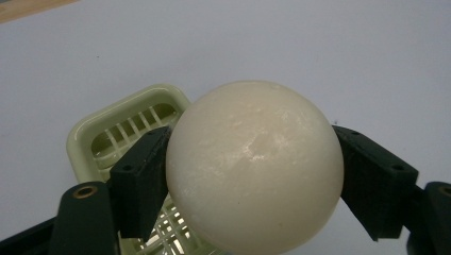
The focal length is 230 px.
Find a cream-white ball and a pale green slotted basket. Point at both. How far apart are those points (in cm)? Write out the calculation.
Cream-white ball: at (255, 171), depth ≈ 7.0 cm
Pale green slotted basket: at (128, 124), depth ≈ 16.9 cm
Difference across the image ≈ 8.2 cm
Depth difference = 16.9 − 7.0 = 9.9 cm
Total distance = √(difference across the image² + depth difference²) = √(8.2² + 9.9²) = 12.9 cm
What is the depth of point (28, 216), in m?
0.16
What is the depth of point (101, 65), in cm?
21.6
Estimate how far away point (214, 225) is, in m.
0.07
